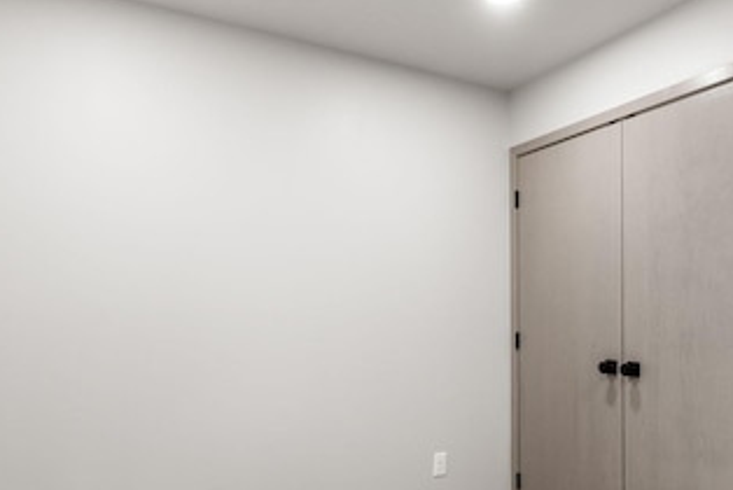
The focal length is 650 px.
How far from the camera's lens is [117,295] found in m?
2.77

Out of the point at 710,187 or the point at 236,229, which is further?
the point at 236,229

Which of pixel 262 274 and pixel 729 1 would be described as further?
pixel 262 274

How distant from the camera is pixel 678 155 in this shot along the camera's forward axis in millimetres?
2573

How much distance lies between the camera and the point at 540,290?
11.2 ft

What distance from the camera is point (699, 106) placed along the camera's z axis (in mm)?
2492

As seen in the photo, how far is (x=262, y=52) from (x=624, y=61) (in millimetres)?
1643

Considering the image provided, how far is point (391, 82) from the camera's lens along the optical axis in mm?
3433

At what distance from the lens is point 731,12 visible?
7.84 feet

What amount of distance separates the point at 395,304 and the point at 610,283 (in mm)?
1072

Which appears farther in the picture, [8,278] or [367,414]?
[367,414]

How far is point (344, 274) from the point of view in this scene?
3223mm

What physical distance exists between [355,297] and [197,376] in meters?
0.82

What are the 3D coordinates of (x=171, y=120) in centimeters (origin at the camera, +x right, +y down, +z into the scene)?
(-79, -51, 293)

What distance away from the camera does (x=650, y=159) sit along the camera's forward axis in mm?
2719

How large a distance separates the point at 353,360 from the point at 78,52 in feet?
5.63

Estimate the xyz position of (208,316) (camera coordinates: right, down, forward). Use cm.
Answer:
(-66, 32, 292)

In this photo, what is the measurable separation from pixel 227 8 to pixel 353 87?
0.69 metres

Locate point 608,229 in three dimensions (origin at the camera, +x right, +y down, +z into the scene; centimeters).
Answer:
(113, -7, 295)

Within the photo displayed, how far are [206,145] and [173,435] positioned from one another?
1.23 m

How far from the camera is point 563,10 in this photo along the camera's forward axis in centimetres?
277
